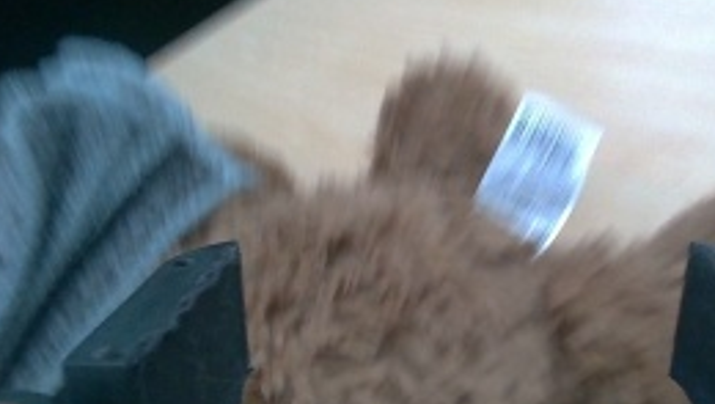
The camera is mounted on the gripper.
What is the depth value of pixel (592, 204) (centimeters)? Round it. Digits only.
26
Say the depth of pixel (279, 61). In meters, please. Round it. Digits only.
0.45
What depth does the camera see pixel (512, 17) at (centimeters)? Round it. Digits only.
39
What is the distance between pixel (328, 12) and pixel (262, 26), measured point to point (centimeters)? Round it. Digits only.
6
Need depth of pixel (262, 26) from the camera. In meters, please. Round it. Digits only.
0.51
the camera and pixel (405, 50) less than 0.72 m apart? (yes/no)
yes
